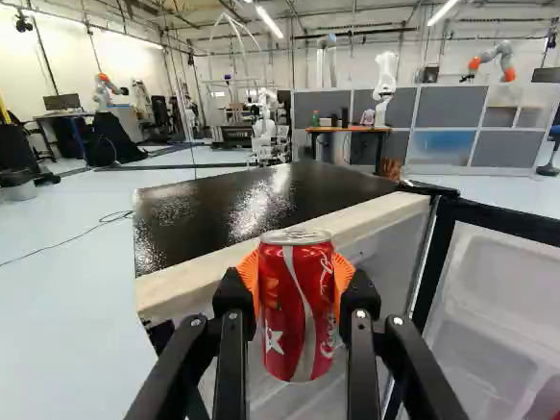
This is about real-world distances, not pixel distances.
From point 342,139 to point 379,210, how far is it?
3313 mm

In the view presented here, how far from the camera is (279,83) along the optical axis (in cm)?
680.0

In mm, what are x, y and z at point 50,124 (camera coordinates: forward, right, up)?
(5195, -4810, 1790)

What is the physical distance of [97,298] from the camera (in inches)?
50.98

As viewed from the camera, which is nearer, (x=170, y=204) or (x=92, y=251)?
(x=170, y=204)

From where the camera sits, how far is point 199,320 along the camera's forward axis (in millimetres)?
126

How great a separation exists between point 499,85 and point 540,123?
774 millimetres

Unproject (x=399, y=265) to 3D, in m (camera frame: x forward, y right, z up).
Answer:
(0.469, 0.258, -0.121)

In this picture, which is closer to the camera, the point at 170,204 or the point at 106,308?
the point at 170,204

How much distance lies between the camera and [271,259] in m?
0.147

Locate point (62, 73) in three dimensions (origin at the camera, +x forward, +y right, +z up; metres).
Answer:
(4.987, -4.372, 2.751)

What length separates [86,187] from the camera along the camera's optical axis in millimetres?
3408

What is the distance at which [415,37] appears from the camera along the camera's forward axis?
5.958m

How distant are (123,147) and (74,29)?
2.798m

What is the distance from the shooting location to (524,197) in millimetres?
2305

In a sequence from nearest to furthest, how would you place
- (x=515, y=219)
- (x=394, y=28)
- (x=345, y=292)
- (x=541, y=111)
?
(x=345, y=292) < (x=515, y=219) < (x=541, y=111) < (x=394, y=28)

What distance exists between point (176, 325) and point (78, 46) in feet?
23.925

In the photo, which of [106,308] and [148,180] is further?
[148,180]

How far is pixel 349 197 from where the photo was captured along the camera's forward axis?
389mm

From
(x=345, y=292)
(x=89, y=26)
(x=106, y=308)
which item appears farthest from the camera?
(x=89, y=26)

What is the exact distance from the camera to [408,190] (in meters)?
0.395

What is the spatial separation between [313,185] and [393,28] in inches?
311.81

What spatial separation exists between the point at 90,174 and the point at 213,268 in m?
5.106
